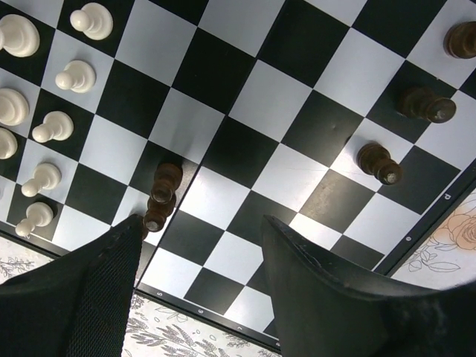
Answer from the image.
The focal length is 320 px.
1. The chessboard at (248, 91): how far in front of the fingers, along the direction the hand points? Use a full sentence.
Ignoring sideways offset, the chessboard is ahead of the fingertips along the approach axis by 2.3 inches.
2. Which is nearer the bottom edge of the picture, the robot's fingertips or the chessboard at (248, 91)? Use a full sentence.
The robot's fingertips are nearer the bottom of the picture than the chessboard at (248, 91).
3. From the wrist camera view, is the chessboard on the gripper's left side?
no
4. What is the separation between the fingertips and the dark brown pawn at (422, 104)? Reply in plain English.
Straight-line range from the fingertips to the dark brown pawn at (422, 104): 4.5 inches.
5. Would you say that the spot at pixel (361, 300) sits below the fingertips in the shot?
Yes.
